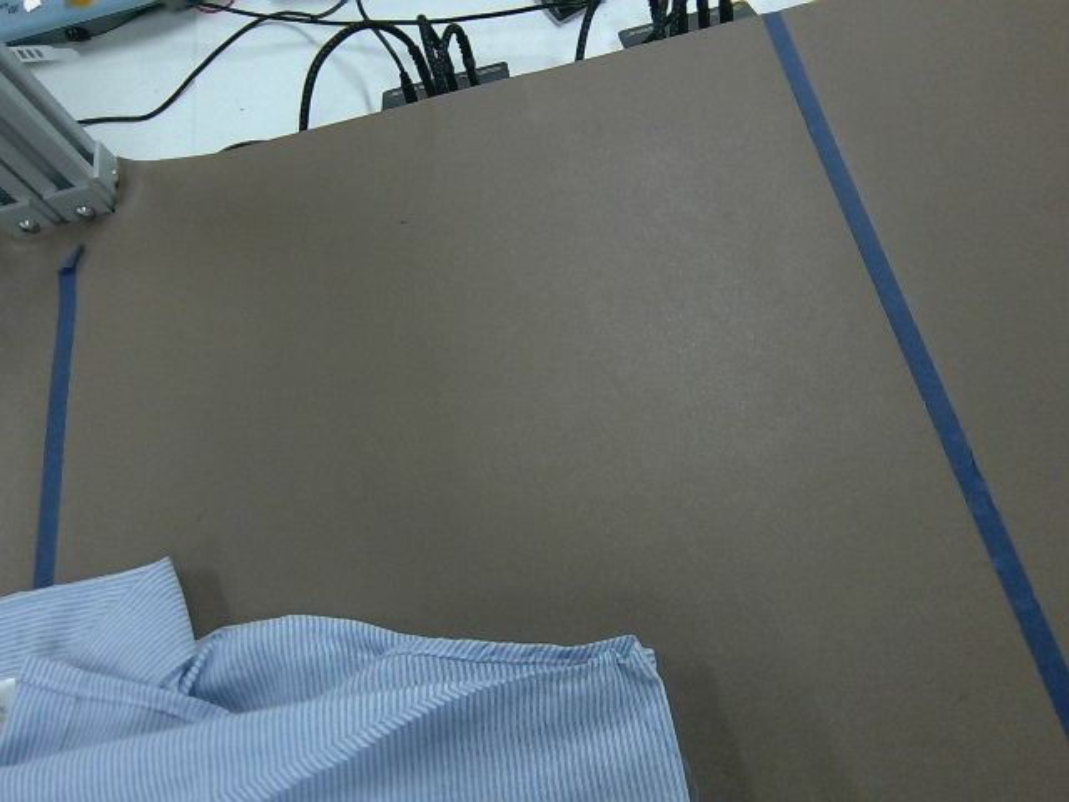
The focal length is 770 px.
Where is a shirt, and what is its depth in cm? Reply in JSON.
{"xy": [294, 705], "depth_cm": 30.0}
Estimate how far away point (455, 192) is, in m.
0.402
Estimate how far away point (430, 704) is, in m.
0.296
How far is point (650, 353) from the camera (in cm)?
34.9
